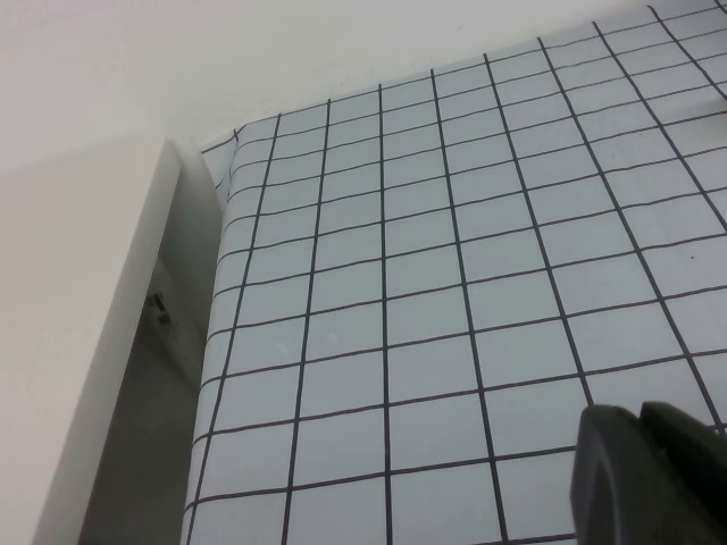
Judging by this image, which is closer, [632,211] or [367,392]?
[367,392]

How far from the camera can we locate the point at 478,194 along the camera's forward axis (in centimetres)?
45.5

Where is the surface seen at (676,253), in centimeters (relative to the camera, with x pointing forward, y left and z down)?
(36.9, -16.5, -1.4)

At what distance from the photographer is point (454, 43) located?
0.610m

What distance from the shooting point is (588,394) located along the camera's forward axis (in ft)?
1.044

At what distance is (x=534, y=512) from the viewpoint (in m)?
0.283

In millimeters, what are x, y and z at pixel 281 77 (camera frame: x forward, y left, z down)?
(613, 74, -179)

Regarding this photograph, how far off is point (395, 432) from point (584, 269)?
0.139 metres

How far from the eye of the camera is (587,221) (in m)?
0.406

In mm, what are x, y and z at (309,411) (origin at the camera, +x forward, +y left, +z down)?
(354, 28, 68)

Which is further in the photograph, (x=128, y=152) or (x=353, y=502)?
(x=128, y=152)

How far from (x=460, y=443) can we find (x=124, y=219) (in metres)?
0.343

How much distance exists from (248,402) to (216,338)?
0.066 m

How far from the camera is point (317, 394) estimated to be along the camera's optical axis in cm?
36.0

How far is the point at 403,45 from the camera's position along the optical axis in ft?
1.992

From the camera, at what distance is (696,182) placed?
40.9cm

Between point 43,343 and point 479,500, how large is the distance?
296 mm

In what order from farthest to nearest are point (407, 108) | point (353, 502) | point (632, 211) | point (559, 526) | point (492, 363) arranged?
point (407, 108) → point (632, 211) → point (492, 363) → point (353, 502) → point (559, 526)

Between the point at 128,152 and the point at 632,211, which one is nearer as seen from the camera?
the point at 632,211

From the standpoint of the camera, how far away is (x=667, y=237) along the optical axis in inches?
14.93

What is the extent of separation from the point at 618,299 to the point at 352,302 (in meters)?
0.146

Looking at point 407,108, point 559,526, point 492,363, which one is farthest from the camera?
point 407,108

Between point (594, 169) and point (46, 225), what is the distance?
1.386 ft
